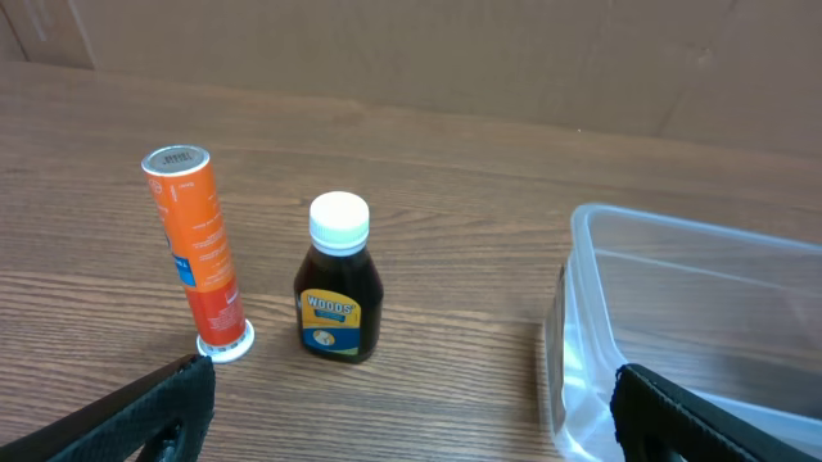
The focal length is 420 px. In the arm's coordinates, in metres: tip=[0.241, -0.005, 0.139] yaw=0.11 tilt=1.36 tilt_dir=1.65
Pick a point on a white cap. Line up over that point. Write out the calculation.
White cap: at (338, 207)
Where the gripper would land: below the image
Offset right in the image: about -0.032 m
Offset up in the image: about 0.116 m
Image right, in the arm's axes = (cos(yaw), sin(yaw)) = (cos(0.11), sin(0.11)) = (0.994, 0.110)
Image up, in the arm's axes = (-sin(yaw), cos(yaw)) = (-0.110, 0.994)
Move = offset right * image right + offset up * image up = -0.032 * (0.994, 0.110) + 0.116 * (-0.110, 0.994) = (-0.045, 0.112) m
New position = tip + move = (0.241, -0.005) + (-0.045, 0.112) = (0.196, 0.107) m
Distance to move = sqrt((-0.045)^2 + 0.112^2) = 0.121 m
Lined up before moving (within 0.02 m)? 0.121 >= 0.02, so no
